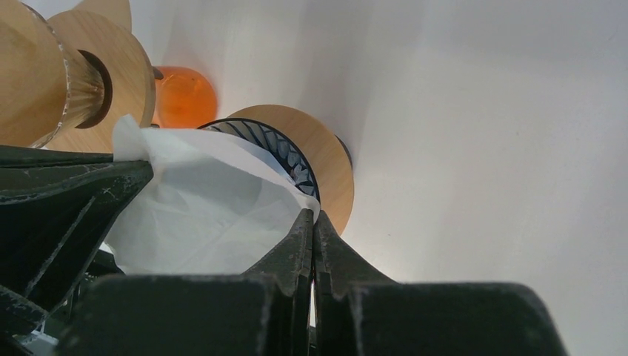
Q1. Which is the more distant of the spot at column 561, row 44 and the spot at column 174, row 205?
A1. The spot at column 561, row 44, I'd say.

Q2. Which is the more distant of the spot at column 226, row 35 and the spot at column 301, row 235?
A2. The spot at column 226, row 35, I'd say.

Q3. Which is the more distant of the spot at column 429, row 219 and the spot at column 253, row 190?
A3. The spot at column 429, row 219, I'd say.

